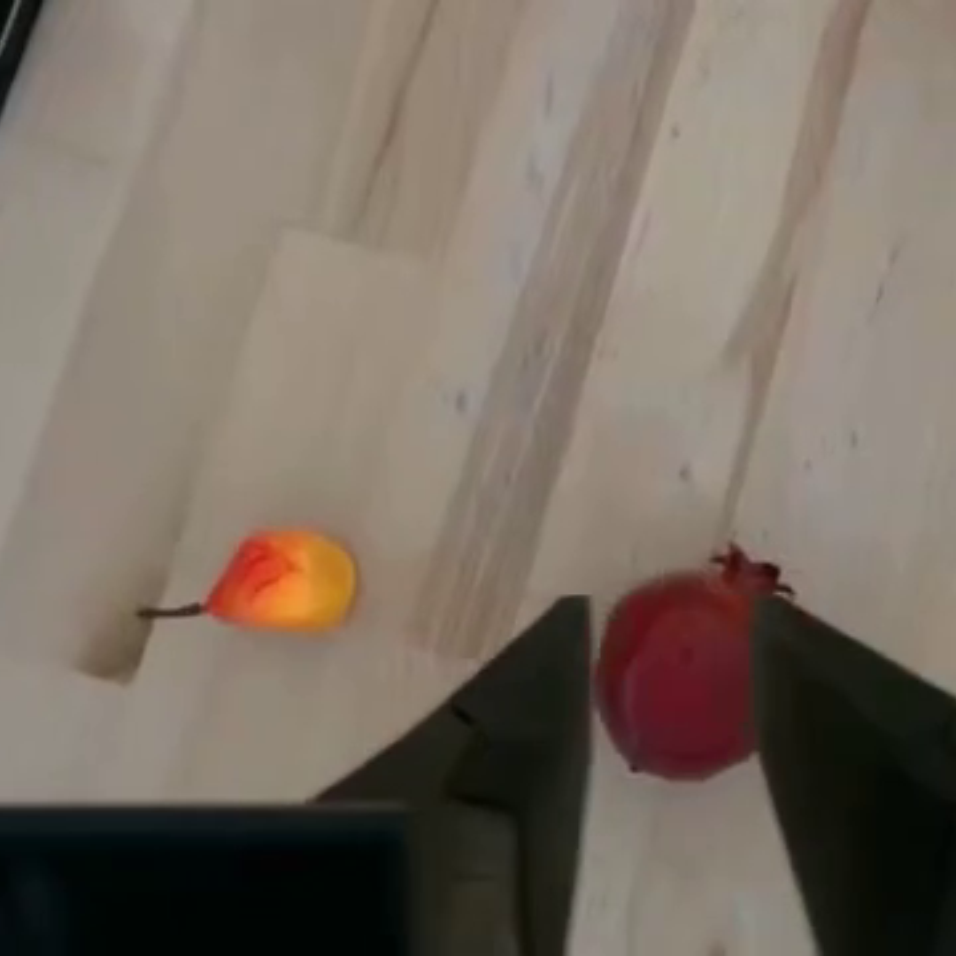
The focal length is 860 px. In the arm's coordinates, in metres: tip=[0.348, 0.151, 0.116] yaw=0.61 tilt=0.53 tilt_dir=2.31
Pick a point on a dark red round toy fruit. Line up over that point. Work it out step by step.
Dark red round toy fruit: pixel (678, 673)
Going straight down, the gripper lands at: (658, 626)
Gap right in the picture ≈ 0.004 m
Gap up in the picture ≈ -0.010 m
Picture right, in the arm's axes = (cos(yaw), sin(yaw)) = (cos(0.61), sin(0.61)) = (0.820, 0.573)
Picture up, in the arm's axes = (-sin(yaw), cos(yaw)) = (-0.573, 0.820)
Move = gap right × picture right + gap up × picture up = 0.004 × (0.820, 0.573) + (-0.010) × (-0.573, 0.820) = (0.009, -0.006) m
Goal = tip + move = (0.348, 0.151) + (0.009, -0.006) = (0.357, 0.145) m
Length of the move = √(0.009² + (-0.006)²) = 0.011 m
Lined up before moving (within 0.02 m)? 0.011 < 0.02, so yes
